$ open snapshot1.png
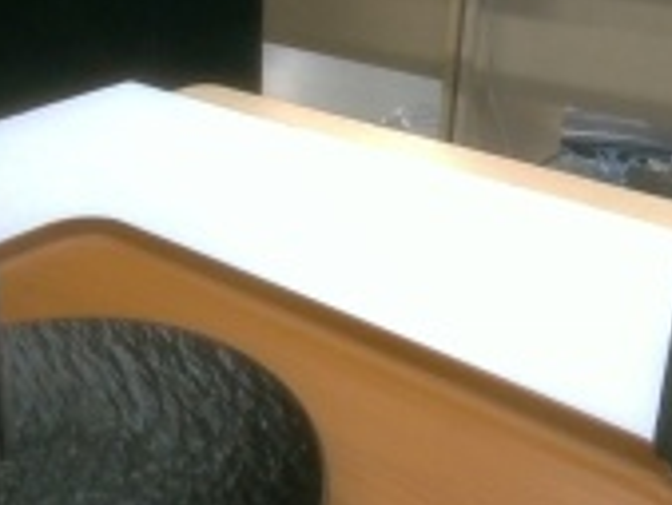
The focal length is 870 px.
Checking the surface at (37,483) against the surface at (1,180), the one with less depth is the surface at (37,483).
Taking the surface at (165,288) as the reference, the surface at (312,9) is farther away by 85.2 cm.
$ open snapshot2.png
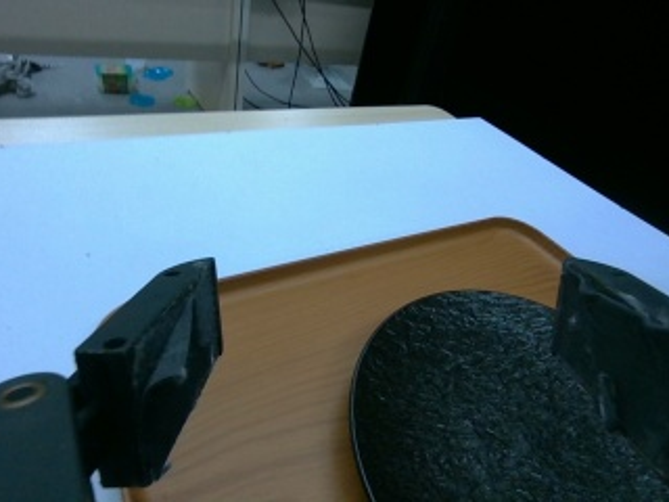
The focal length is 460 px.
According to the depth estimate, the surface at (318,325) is 29.5 cm from the camera.
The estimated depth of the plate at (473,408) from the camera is 25.3 cm.
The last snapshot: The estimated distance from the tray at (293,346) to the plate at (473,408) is 11.1 cm.
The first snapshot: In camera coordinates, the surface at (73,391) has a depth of 35.2 cm.
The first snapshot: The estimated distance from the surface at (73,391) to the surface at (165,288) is 11.2 cm.
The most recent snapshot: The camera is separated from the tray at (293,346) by 27.9 cm.
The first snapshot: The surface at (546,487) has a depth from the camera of 33.4 cm.
